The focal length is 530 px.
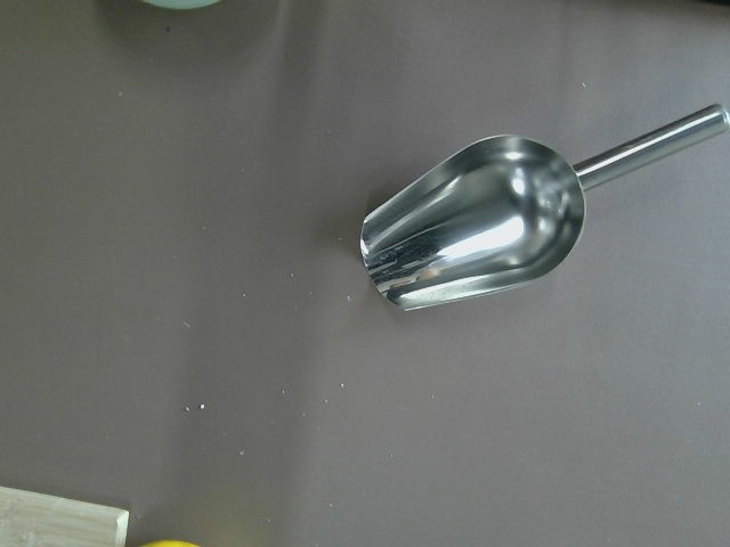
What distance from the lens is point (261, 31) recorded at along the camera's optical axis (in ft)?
1.24

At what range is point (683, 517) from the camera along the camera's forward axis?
37.2cm

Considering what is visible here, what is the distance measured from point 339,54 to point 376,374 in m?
0.23

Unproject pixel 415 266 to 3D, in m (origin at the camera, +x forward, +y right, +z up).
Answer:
(0.362, 0.034, 0.004)

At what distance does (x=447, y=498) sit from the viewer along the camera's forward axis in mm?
377

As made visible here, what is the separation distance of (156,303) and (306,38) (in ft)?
0.72

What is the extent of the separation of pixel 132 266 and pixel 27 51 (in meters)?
0.18

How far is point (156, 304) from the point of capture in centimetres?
38.1

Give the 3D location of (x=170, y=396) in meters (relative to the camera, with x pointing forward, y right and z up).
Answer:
(0.381, -0.142, -0.090)

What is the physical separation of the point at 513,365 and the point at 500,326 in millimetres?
29

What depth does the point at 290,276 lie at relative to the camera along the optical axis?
37.9 cm

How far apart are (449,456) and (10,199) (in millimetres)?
369

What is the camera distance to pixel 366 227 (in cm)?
36.4

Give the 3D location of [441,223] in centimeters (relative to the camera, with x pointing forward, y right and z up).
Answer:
(35.5, 5.1, 3.2)

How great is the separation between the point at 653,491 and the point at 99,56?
0.51 meters

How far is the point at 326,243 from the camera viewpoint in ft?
1.24

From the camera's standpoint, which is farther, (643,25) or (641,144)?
(643,25)

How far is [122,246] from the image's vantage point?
15.04 inches

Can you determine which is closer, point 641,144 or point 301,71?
point 641,144

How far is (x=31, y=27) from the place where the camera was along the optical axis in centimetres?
38.4

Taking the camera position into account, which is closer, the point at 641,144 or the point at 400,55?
the point at 641,144
